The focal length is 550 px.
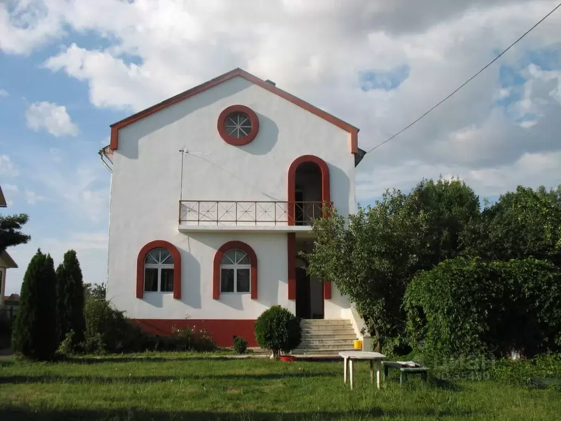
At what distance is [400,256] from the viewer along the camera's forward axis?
50.9ft

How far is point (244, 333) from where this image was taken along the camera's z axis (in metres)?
19.5

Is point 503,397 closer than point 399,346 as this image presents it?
Yes

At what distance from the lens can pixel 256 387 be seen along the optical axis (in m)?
10.2

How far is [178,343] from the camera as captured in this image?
18.2 m

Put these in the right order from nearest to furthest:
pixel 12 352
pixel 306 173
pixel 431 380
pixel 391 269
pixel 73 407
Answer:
pixel 73 407, pixel 431 380, pixel 391 269, pixel 12 352, pixel 306 173

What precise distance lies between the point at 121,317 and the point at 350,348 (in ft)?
25.0

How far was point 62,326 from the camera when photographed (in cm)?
1758

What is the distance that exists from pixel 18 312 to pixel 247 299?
26.2 ft

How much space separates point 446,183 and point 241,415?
856 inches

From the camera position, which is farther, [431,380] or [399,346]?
[399,346]

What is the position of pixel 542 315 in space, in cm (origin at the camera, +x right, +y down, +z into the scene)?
(600, 240, 1259)

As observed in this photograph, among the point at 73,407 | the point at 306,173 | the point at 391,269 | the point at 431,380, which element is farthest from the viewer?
the point at 306,173

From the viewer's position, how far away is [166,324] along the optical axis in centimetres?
1947

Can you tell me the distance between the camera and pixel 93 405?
26.8 feet

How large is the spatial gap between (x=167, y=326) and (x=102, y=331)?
8.78 ft

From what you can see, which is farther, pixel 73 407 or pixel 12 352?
pixel 12 352

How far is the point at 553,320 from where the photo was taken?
12.5 m

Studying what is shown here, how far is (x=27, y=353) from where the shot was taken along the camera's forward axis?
14.0 m

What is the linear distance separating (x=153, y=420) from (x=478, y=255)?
1349 cm

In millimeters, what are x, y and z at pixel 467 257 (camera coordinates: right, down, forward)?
(6044, 1518, 17828)

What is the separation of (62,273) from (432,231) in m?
12.7

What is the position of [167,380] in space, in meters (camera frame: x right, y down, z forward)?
(-2.21, 3.33, 10.78)
